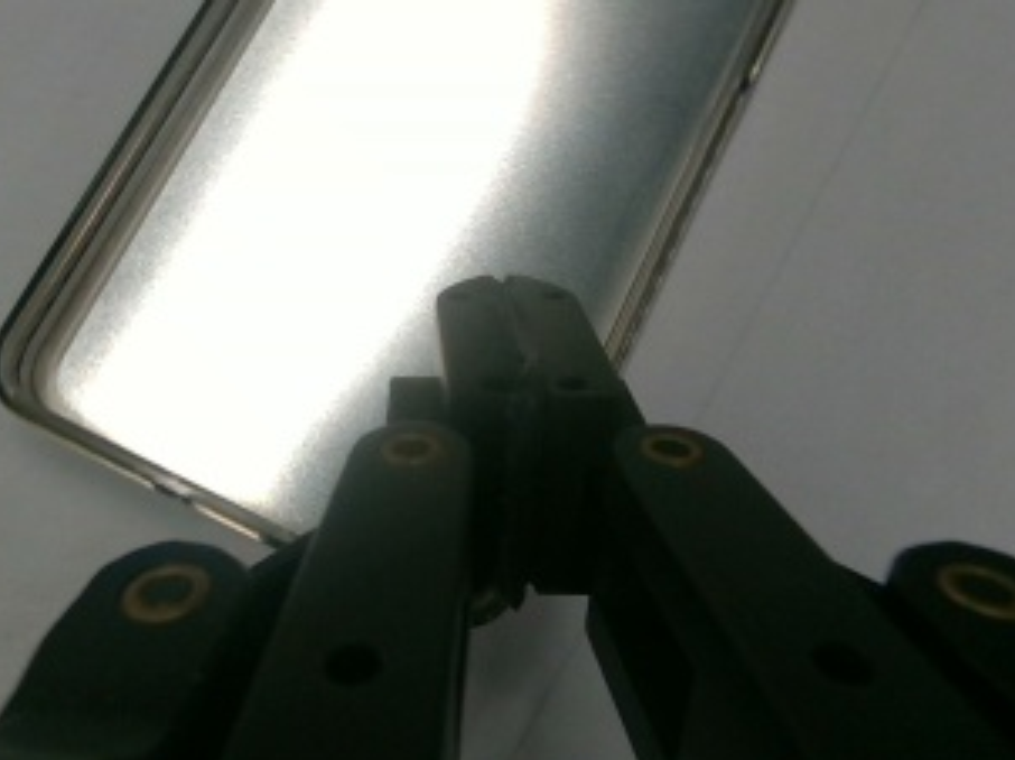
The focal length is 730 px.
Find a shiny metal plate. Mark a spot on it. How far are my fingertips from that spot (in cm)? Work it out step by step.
Where the fingertips would meet: pixel (482, 372), depth ≈ 10.8 cm
Shiny metal plate: pixel (378, 149), depth ≈ 11.8 cm
Ahead = object depth - fingertip depth = 11.8 - 10.8 = 1.0 cm
Right of the fingertips ≈ -1.6 cm
Down from the fingertips ≈ -3.7 cm
Distance = sqrt(ahead^2 + right^2 + down^2) = sqrt(1.0^2 + (-1.6)^2 + (-3.7)^2) = 4.2 cm
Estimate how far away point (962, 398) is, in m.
0.120
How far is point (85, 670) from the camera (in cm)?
5.0
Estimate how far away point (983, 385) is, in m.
0.120
